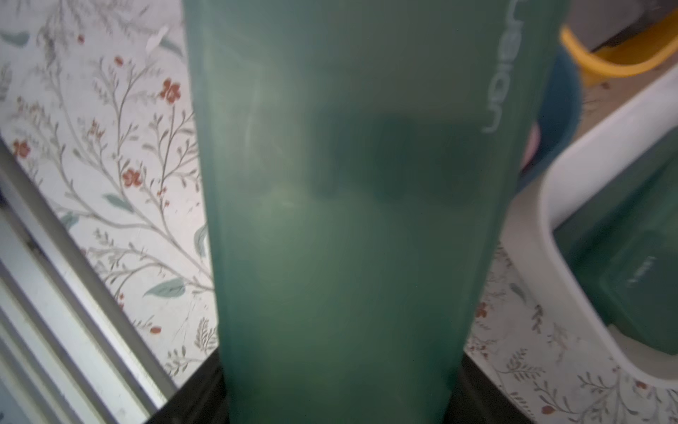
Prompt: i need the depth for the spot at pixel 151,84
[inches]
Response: About 8.2 in.

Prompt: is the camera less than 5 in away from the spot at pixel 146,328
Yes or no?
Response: No.

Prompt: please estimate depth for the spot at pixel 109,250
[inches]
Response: About 7.9 in from the camera.

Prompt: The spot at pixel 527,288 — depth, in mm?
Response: The depth is 217 mm.

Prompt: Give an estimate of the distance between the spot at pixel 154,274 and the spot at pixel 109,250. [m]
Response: It's about 0.041 m.

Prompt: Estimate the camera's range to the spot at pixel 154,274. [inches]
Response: It's about 7.9 in away.

